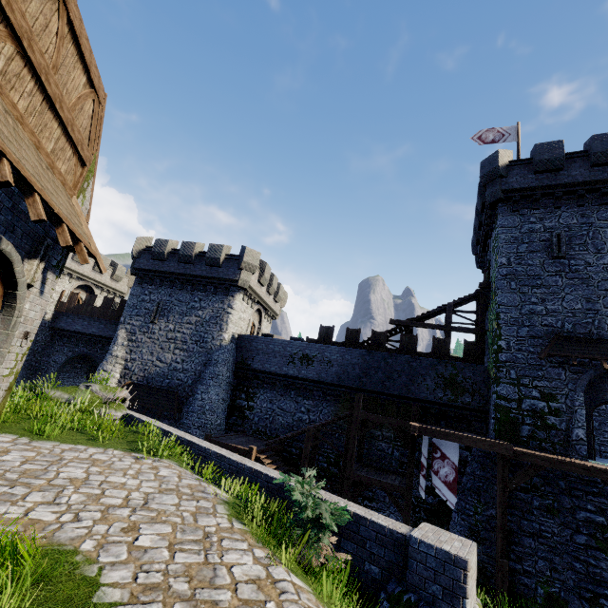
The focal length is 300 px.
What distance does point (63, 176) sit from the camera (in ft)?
25.0

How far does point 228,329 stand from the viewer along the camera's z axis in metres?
23.4

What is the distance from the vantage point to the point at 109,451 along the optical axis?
7191 millimetres

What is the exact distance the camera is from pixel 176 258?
1004 inches

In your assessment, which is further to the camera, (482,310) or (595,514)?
(482,310)

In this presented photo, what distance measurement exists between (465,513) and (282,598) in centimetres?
1449

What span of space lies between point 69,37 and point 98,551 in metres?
9.64

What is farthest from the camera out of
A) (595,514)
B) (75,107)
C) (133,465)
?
(595,514)

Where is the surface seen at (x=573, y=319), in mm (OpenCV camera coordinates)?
(13697, 797, 15461)

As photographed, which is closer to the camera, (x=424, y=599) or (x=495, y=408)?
(x=424, y=599)

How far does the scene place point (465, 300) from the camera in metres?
22.0

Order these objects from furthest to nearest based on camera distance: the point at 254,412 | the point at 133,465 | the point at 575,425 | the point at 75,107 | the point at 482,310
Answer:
the point at 254,412
the point at 482,310
the point at 575,425
the point at 75,107
the point at 133,465

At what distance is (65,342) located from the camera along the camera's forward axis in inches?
1157

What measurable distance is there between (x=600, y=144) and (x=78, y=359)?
4260 cm

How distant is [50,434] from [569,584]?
1903 centimetres

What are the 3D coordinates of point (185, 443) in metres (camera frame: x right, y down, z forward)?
(-3.96, 4.66, 10.17)

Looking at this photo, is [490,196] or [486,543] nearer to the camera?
[486,543]

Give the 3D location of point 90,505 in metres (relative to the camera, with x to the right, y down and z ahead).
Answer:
(-3.20, 3.02, 4.55)

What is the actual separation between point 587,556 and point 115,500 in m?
17.5

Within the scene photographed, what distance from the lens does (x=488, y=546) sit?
42.7ft

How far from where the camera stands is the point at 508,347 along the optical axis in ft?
53.3

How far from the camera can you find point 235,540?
4375 millimetres

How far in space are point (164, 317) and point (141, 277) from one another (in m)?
4.44
